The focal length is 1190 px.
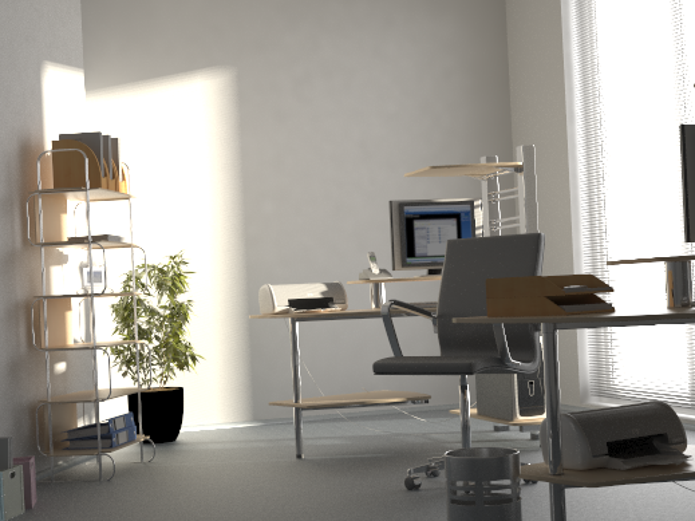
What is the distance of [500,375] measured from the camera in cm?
609

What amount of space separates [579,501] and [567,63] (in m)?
3.87

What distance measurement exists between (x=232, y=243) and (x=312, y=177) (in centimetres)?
70

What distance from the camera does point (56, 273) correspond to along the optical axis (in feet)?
20.1

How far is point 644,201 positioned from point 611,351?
3.11 ft

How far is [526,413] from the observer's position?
596 cm

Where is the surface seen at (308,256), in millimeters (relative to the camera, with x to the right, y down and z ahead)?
(-255, -26, 7851)

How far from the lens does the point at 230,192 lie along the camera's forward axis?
304 inches

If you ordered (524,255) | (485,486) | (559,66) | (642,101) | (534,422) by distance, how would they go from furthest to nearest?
(559,66) > (642,101) > (534,422) > (524,255) > (485,486)

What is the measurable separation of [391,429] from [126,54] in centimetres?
288

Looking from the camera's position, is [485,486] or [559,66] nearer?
[485,486]

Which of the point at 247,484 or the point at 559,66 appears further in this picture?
the point at 559,66

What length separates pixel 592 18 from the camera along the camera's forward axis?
24.3 feet

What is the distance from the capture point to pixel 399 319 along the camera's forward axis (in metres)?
8.03

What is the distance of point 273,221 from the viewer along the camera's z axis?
307 inches

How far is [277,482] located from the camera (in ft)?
17.2

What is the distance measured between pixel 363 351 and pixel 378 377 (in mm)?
202

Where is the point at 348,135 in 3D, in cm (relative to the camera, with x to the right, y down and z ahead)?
(1, -83, 797)

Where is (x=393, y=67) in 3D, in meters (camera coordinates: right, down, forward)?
(0.31, -1.31, 8.08)

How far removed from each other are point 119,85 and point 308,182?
1.36 m

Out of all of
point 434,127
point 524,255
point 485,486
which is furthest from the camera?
point 434,127

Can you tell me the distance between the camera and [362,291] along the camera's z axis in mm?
7954
